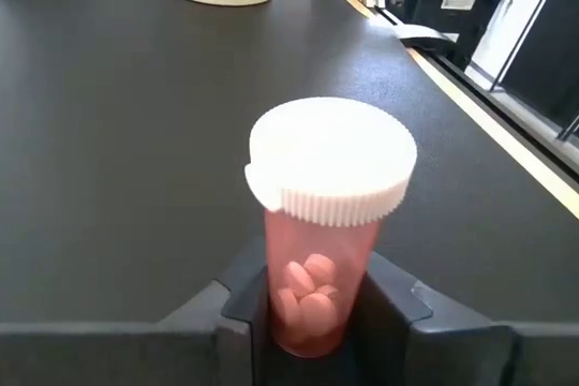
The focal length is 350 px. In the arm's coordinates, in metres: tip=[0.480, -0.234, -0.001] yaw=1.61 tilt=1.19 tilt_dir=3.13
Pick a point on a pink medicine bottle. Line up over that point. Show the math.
Pink medicine bottle: pixel (318, 257)
Where the gripper would land: (302, 257)
Offset right in the image ≈ -0.006 m (measured in the arm's xy plane; from this camera angle, the point appears right of the landing spot)
Offset up in the image ≈ -0.032 m
Image right, in the arm's axes = (cos(yaw), sin(yaw)) = (cos(1.61), sin(1.61)) = (-0.039, 0.999)
Image up, in the arm's axes = (-sin(yaw), cos(yaw)) = (-0.999, -0.039)
Move = offset right × image right + offset up × image up = -0.006 × (-0.039, 0.999) + (-0.032) × (-0.999, -0.039) = (0.032, -0.005) m
Target = tip + move = (0.480, -0.234) + (0.032, -0.005) = (0.512, -0.239) m
Length of the move = √(0.032² + (-0.005)²) = 0.032 m
Lined up before moving (within 0.02 m)? 0.032 ≥ 0.02, so no
